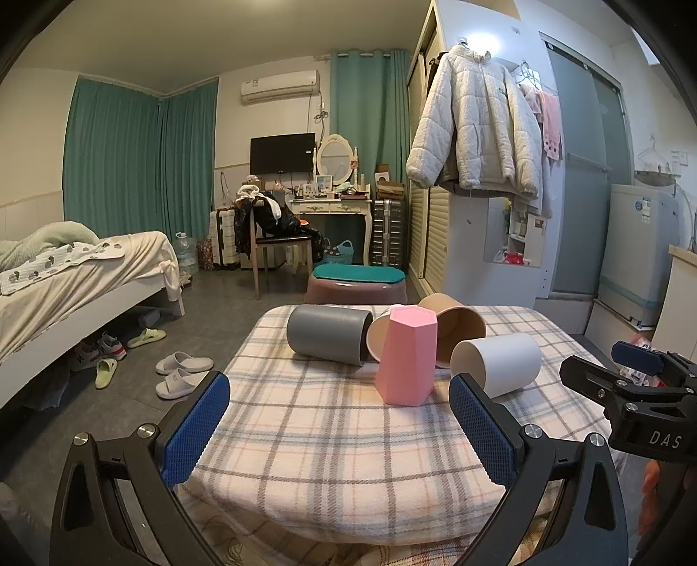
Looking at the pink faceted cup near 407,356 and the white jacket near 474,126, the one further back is the white jacket.
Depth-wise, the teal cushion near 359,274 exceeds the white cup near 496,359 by 66.9 centimeters.
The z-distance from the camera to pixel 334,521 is 15.1 centimeters.
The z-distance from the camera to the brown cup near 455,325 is 37.2 centimeters.
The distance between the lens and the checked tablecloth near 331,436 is 23.1 centimeters.
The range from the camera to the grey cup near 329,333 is 32.4 centimeters.
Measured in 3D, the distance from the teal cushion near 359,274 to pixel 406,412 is 67.7 centimeters.
